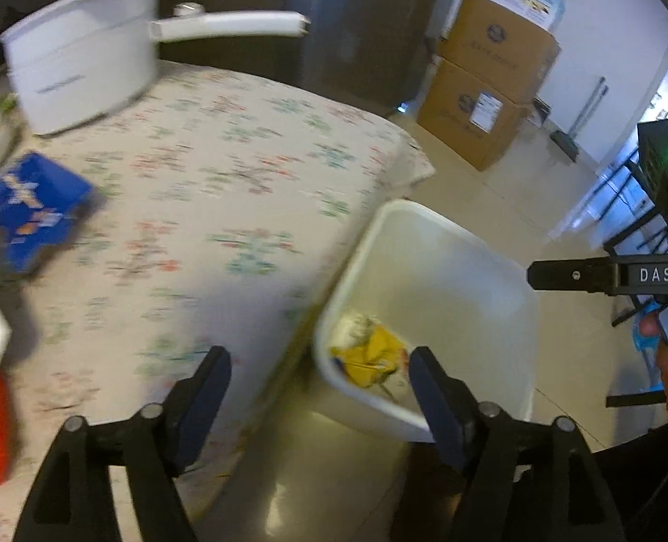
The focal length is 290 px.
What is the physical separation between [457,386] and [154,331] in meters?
0.141

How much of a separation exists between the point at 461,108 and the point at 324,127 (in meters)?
0.818

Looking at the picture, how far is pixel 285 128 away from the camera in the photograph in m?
0.247

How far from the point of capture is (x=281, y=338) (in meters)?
0.159

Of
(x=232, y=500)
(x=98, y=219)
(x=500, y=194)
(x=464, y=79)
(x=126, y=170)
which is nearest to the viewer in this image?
(x=98, y=219)

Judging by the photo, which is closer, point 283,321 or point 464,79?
point 283,321

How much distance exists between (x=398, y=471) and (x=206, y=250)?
416 mm

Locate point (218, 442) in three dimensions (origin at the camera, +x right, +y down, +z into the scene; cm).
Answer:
(-6.0, 9.0, 12.6)

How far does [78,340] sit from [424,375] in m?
0.167

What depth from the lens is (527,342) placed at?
0.261m

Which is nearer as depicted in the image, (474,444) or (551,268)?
(474,444)

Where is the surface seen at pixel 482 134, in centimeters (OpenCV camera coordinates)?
(50.3, -46.1, 82.3)

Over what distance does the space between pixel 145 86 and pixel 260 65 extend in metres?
0.232

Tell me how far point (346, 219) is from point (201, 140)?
0.496 feet

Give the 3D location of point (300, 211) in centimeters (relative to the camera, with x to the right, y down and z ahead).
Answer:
(-2.2, -3.8, 18.7)

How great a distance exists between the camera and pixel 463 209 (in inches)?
30.12

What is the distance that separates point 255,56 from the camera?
0.402m

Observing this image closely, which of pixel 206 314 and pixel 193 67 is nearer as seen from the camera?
pixel 206 314

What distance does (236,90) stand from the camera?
0.957 feet

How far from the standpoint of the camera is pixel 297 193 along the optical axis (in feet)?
0.643

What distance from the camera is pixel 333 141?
24.6cm

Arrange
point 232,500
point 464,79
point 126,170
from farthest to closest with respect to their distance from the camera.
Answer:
point 464,79
point 232,500
point 126,170

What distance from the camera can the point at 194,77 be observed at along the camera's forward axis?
0.308 meters
